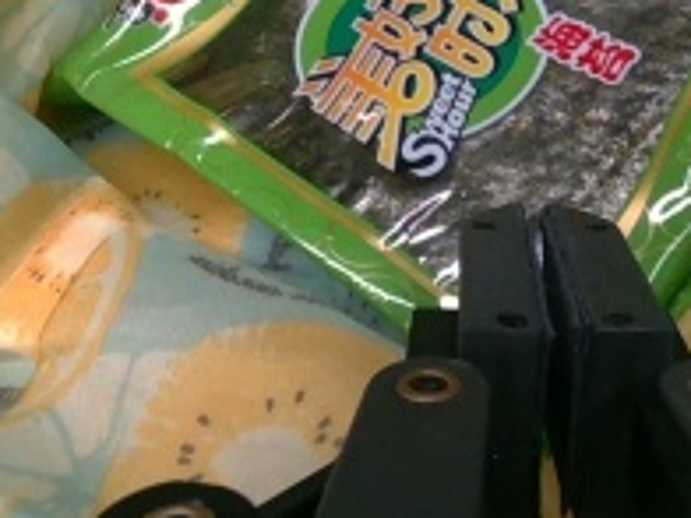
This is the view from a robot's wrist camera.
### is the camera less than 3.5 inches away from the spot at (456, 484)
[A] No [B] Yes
B

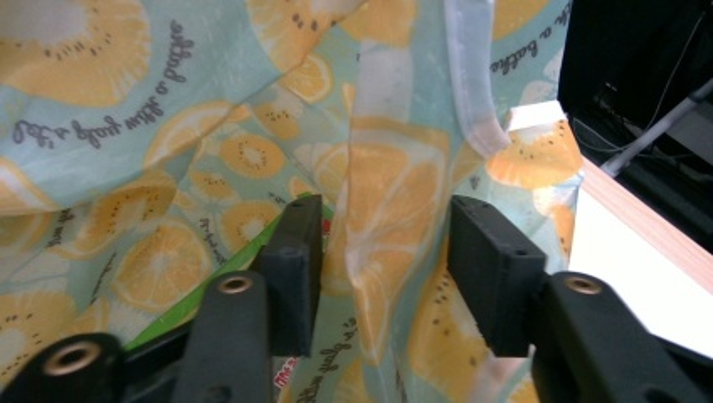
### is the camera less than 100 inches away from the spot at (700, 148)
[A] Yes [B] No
A

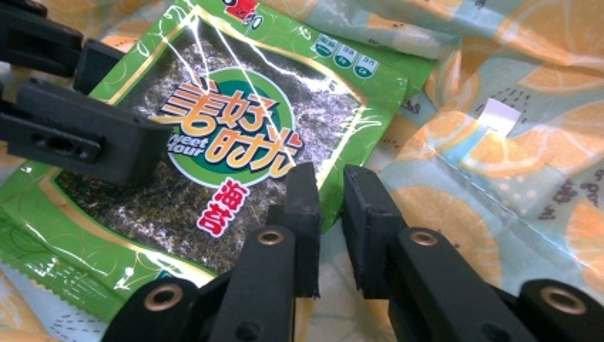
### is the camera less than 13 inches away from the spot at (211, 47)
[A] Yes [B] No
A

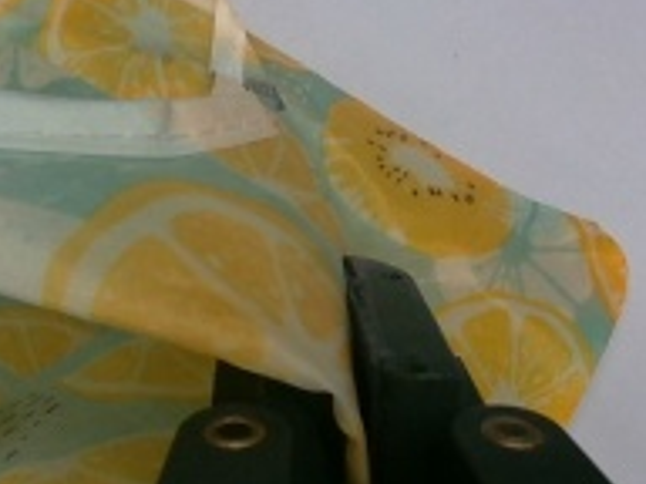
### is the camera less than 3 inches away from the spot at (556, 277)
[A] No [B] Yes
A

